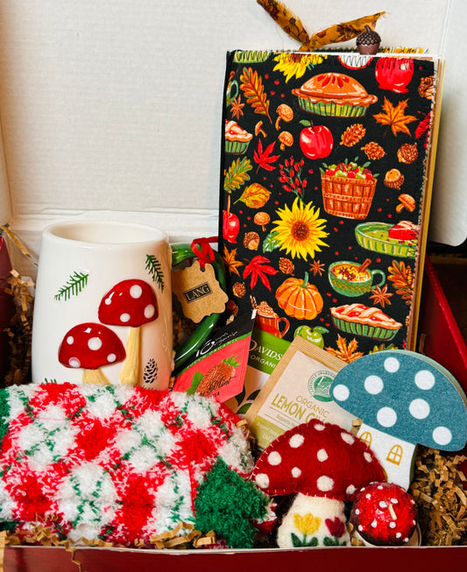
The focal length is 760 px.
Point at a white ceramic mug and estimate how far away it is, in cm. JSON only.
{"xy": [103, 305], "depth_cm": 46.6}
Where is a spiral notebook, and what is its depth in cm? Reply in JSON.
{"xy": [329, 193], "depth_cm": 50.0}
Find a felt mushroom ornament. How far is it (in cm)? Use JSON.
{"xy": [316, 481], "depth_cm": 43.4}
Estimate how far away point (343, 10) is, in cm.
52.7
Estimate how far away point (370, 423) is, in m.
0.466
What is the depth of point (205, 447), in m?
0.444
